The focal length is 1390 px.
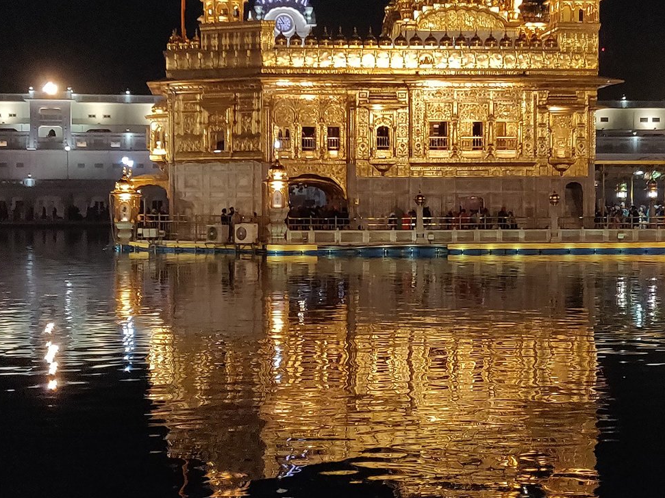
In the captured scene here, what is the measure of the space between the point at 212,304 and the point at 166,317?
2564mm

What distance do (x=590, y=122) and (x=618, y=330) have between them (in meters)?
30.2

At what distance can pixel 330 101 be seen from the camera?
49.8 m

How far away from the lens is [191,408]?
1535 centimetres

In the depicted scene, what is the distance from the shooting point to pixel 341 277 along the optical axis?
34706mm

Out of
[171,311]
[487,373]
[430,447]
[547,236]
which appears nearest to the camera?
[430,447]

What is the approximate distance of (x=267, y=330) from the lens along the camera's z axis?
22513 mm

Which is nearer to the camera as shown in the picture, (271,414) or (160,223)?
(271,414)

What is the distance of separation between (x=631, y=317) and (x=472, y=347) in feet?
18.7

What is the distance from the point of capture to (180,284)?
32449mm

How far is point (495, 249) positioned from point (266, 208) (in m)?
8.25

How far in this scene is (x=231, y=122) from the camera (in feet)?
162

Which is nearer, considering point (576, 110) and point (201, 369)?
point (201, 369)

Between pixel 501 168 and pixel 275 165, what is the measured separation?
30.8ft

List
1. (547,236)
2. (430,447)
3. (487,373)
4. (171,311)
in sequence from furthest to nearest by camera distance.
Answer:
1. (547,236)
2. (171,311)
3. (487,373)
4. (430,447)

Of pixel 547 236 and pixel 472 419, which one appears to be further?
pixel 547 236

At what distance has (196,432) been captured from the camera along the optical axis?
14.0 meters

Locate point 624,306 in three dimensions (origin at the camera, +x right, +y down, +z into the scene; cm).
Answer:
(565, 112, 2688)

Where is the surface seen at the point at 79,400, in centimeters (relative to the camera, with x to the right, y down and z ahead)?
(-287, 172, 1590)

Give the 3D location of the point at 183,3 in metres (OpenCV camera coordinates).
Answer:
(-5.74, -9.48, 53.77)

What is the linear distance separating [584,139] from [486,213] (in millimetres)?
4715

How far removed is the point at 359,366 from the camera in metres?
18.3

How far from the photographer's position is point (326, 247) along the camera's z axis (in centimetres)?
4473
